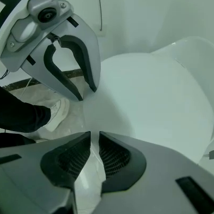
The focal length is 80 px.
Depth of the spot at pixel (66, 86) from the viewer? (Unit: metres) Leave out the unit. 0.094
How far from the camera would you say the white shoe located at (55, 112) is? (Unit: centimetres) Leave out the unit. 48.3
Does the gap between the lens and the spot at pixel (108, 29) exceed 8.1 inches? Yep
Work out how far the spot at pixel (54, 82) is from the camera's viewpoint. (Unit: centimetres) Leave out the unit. 8.3
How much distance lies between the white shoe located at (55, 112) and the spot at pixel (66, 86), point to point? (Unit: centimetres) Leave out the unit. 49.0
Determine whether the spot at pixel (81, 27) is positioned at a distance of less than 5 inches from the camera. Yep
